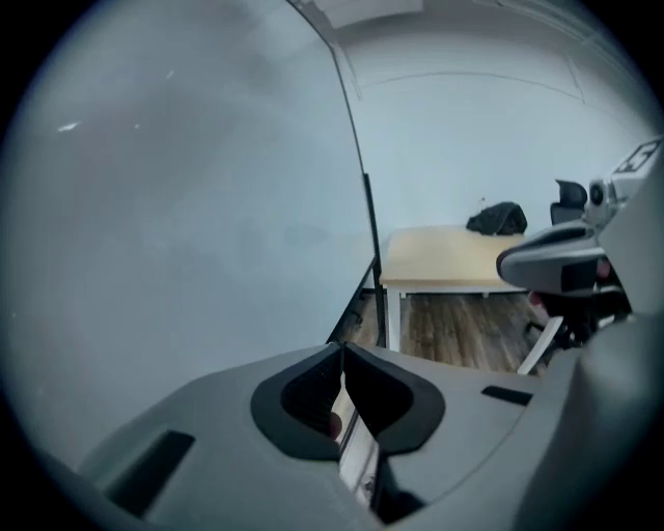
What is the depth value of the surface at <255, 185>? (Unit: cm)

14.3 cm.

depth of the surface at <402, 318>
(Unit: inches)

52.0 in.

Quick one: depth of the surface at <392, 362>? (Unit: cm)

7.4 cm.

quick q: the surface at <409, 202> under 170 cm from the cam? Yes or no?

Yes.

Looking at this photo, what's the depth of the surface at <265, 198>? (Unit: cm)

15.6 cm.

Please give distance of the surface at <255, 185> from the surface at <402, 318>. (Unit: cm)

148.1 cm.

